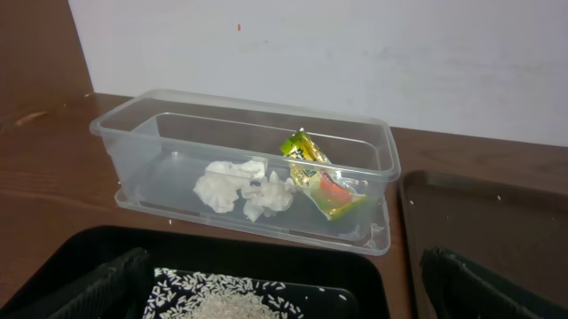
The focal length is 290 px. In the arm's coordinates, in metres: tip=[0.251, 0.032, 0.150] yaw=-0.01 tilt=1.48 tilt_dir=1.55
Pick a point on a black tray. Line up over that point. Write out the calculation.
Black tray: at (311, 268)
Going straight down, the gripper lands: below the picture
Error right in the picture ≈ 0.036 m
Error up in the picture ≈ 0.111 m
Picture right, in the arm's axes = (cos(yaw), sin(yaw)) = (cos(-0.01), sin(-0.01)) = (1.000, -0.010)
Picture up, in the arm's axes = (-sin(yaw), cos(yaw)) = (0.010, 1.000)
Move = error right × picture right + error up × picture up = 0.036 × (1.000, -0.010) + 0.111 × (0.010, 1.000) = (0.037, 0.111) m
New position = tip + move = (0.251, 0.032) + (0.037, 0.111) = (0.288, 0.143) m
Length of the move = √(0.037² + 0.111²) = 0.117 m
Lined up before the move (within 0.02 m)? 0.117 ≥ 0.02, so no
